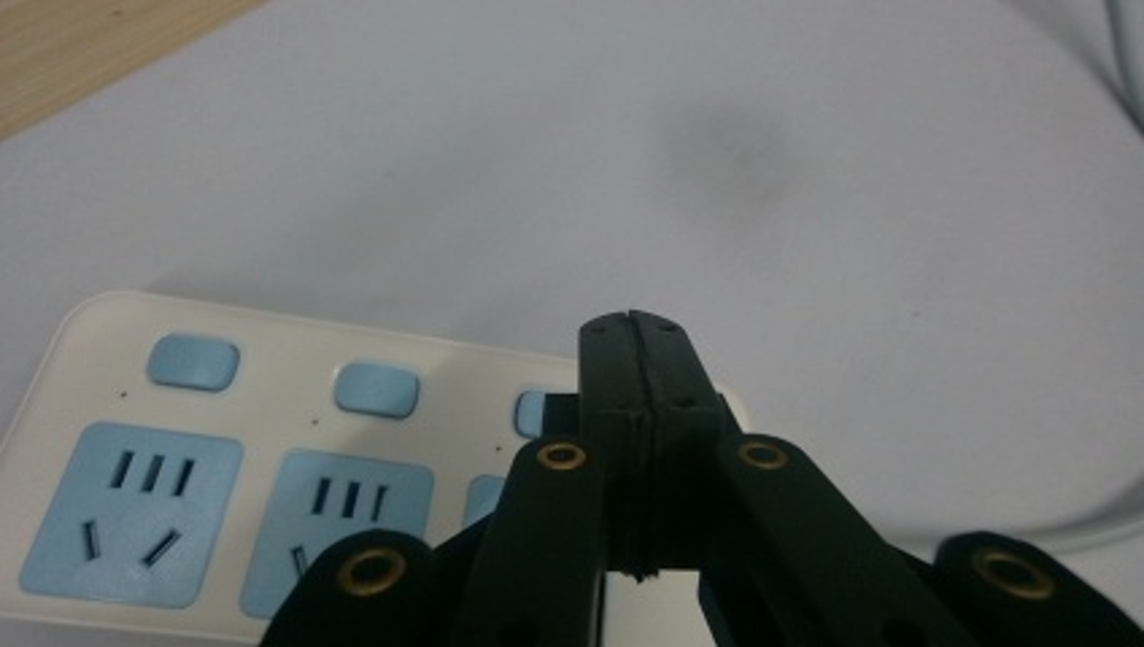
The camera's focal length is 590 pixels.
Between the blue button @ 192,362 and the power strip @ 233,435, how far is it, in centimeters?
2.0cm
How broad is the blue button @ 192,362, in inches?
0.4in
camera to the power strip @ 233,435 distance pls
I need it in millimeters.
130mm
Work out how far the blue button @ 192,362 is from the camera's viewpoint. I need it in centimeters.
13.3cm
